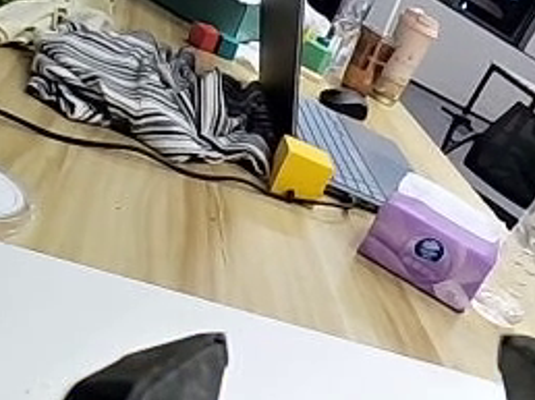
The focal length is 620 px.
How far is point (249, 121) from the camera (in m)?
0.692
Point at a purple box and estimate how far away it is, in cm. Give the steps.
Position in the image: (432, 239)
Edges: (381, 209), (488, 272)
Apparent size = √((488 - 381)² + (272 - 209)²) = 124 px
True size ≈ 11.8 cm
Depth = focal length · true size / apparent size = 620 · 11.8 / 124 = 59.0 cm
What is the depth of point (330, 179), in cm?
69.7
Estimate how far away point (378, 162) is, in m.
0.845
